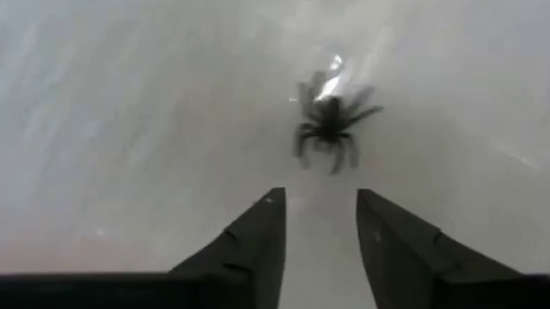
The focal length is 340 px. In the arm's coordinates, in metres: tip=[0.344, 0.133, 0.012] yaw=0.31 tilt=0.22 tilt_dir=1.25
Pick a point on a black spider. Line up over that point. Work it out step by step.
Black spider: pixel (326, 127)
Where the gripper would land: (312, 187)
Error right in the picture: about 0.004 m
Error up in the picture: about 0.023 m
Picture right, in the arm's axes = (cos(yaw), sin(yaw)) = (cos(0.31), sin(0.31)) = (0.952, 0.305)
Picture up, in the arm's axes = (-sin(yaw), cos(yaw)) = (-0.305, 0.952)
Move = error right * picture right + error up * picture up = 0.004 * (0.952, 0.305) + 0.023 * (-0.305, 0.952) = (-0.003, 0.023) m
New position = tip + move = (0.344, 0.133) + (-0.003, 0.023) = (0.341, 0.156) m
Length of the move = sqrt((-0.003)^2 + 0.023^2) = 0.023 m
Lined up already (within 0.02 m)? 0.023 >= 0.02, so no
